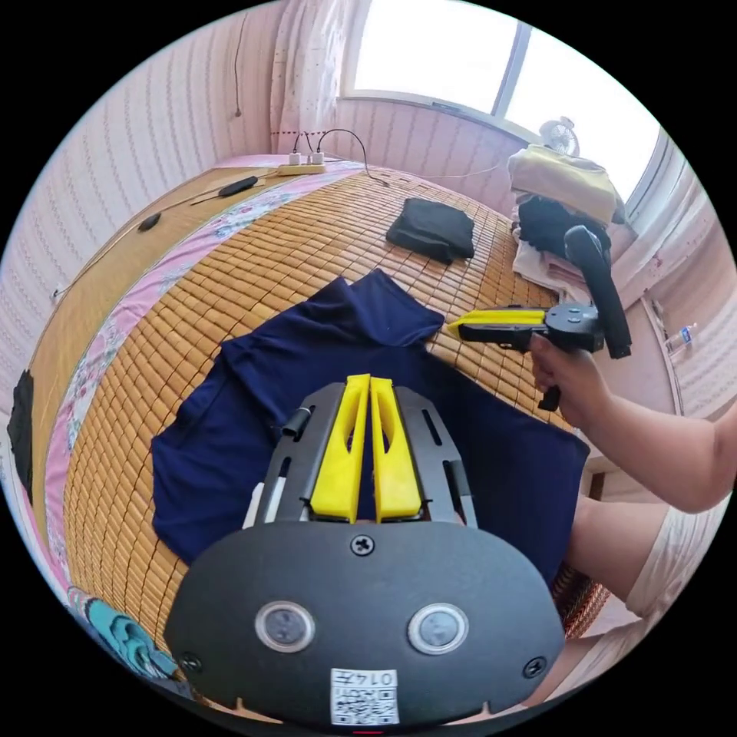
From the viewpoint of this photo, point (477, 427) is 35.0 cm away.
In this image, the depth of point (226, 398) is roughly 31.4 cm.
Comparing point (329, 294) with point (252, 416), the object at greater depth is point (329, 294).
